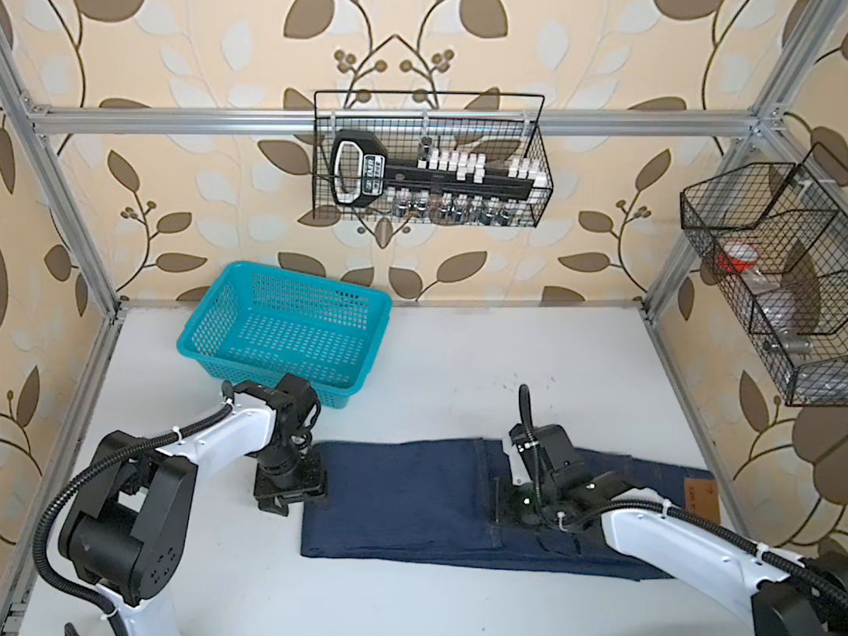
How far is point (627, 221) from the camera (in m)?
1.103
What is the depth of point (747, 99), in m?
0.917
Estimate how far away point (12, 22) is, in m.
0.838
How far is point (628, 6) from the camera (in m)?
0.815
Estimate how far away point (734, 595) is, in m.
0.484
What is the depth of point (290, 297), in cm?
116.7
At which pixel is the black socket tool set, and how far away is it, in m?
(430, 183), 0.860 m
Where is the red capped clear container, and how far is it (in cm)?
(739, 256), 82.3 cm
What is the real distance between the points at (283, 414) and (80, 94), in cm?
64.1
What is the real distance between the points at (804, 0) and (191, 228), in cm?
103.3
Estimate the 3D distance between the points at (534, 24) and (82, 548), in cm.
89.4
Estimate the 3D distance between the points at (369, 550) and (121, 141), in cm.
79.8
